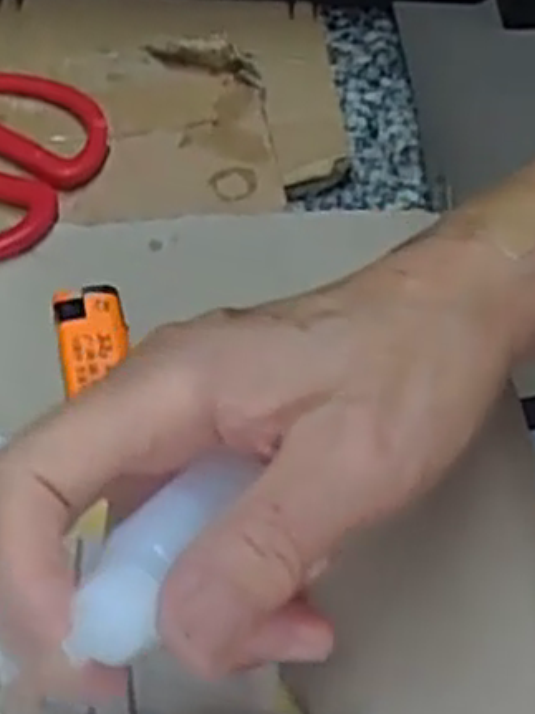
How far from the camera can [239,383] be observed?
0.755ft

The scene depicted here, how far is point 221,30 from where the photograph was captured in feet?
1.485

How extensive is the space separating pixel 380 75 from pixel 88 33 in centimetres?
12.4

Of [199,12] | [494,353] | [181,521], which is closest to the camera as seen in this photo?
[181,521]

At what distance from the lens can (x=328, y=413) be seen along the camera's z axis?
0.762 feet

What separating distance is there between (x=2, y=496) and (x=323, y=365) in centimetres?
7.0

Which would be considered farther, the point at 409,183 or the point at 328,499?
the point at 409,183

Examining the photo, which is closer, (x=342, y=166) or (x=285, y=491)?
(x=285, y=491)

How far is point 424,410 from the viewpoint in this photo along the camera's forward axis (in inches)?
9.40

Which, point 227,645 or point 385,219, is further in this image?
point 385,219

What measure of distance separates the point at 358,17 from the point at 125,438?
315 millimetres

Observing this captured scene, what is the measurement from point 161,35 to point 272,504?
0.285 meters

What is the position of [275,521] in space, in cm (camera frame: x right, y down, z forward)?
(0.1, 3.1, 22.0)

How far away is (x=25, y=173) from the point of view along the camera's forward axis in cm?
41.0

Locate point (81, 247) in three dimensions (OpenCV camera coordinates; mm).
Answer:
(-67, -39, 397)

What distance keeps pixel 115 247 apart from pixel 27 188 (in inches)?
1.68

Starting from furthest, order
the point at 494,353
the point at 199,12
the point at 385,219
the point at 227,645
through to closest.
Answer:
1. the point at 199,12
2. the point at 385,219
3. the point at 494,353
4. the point at 227,645

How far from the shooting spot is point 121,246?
39.8 cm

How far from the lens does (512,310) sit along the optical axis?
0.267m

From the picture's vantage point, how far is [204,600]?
0.208 meters

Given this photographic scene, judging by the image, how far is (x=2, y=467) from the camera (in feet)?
0.715

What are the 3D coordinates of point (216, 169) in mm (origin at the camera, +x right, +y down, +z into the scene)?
(-20, -71, 422)

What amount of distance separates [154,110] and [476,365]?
0.228 m
